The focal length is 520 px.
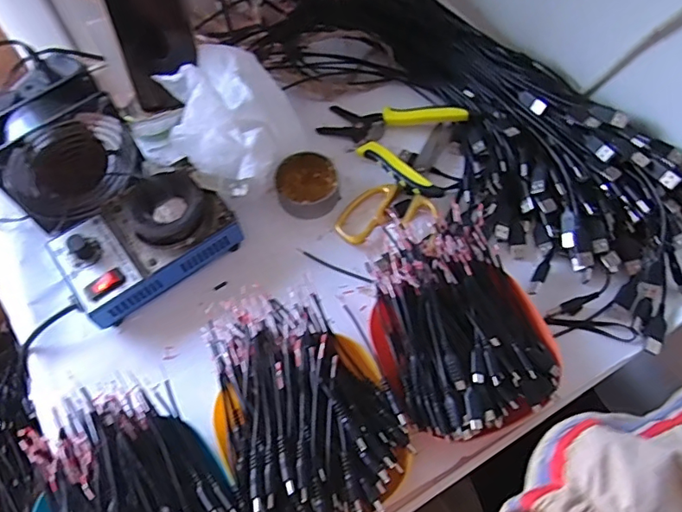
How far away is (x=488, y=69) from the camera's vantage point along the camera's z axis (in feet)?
1.833

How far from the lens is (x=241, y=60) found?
0.516 metres

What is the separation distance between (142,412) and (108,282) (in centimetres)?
11.6

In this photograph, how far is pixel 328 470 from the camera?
0.361 m

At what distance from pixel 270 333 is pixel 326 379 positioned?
2.31 inches

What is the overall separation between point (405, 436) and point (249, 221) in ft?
0.826

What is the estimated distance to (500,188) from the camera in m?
0.490

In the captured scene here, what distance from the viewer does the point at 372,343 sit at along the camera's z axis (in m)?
0.422

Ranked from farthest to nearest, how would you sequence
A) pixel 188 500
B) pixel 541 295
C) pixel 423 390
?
1. pixel 541 295
2. pixel 423 390
3. pixel 188 500

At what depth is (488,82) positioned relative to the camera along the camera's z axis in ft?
1.810

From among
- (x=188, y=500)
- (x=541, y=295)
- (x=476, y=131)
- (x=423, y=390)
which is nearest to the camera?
(x=188, y=500)

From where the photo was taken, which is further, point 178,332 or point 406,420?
point 178,332

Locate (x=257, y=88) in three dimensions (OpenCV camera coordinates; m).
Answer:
(-0.082, -0.164, 0.508)

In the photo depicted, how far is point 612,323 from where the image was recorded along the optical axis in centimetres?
45.5

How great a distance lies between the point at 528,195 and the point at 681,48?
17.3 cm

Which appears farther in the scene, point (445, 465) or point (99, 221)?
point (99, 221)

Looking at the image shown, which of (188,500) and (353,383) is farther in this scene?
(353,383)

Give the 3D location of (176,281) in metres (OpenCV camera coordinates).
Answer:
(-0.148, 0.023, 0.467)

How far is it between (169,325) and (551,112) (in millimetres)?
420

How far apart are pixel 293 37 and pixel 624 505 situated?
0.518m

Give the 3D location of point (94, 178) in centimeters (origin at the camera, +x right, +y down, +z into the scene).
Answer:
(-23.4, -7.4, 49.2)

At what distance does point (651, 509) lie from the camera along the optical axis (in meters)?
0.241

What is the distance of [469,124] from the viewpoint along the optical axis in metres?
0.537
